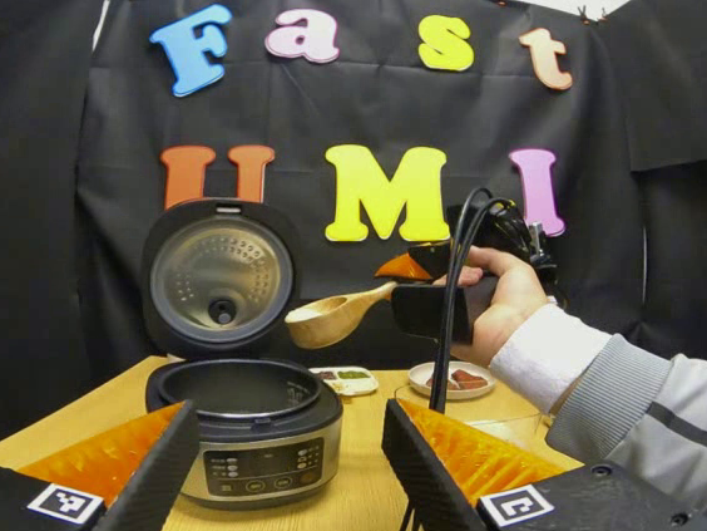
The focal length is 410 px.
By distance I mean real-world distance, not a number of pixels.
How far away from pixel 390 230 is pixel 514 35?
0.88m

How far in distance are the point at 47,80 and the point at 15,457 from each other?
1.03m

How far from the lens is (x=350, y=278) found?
102.4 centimetres

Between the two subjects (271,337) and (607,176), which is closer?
(271,337)

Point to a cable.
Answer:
[441, 329]

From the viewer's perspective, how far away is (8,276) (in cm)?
69.3

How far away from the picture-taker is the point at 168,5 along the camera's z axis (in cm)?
94.3

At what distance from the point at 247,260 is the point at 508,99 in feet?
3.20

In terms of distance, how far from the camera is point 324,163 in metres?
1.01

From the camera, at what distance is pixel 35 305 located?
771 mm

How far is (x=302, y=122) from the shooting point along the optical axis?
1002mm

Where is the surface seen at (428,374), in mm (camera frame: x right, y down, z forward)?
(172, 281, 867)

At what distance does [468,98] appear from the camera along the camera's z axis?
1.04m

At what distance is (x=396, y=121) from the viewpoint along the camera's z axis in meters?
1.02

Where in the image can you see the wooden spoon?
(332, 315)

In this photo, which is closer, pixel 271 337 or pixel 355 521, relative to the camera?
pixel 355 521

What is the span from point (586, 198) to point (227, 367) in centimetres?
106.5

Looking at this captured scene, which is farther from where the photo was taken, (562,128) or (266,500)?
(562,128)

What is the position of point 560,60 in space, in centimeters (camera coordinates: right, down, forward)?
(72.7, -74.6, 104.7)

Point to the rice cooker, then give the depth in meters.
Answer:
(245, 419), 0.342 meters
